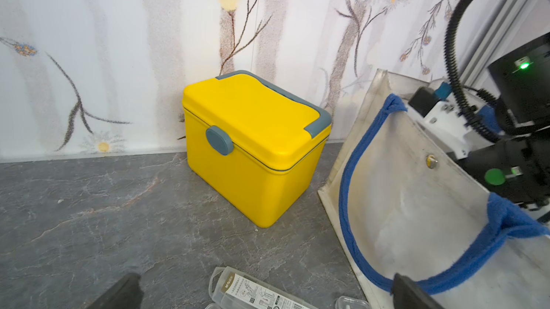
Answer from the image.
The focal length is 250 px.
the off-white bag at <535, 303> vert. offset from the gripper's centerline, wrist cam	8cm down.
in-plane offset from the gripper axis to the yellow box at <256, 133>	1cm to the left, then 4cm down.
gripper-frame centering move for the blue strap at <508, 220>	16cm to the right, then 3cm down.
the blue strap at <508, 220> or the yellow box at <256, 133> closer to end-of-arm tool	The blue strap.
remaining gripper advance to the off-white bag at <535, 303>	4cm.
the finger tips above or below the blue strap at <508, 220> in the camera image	Below.
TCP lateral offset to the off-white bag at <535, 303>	19cm to the right.
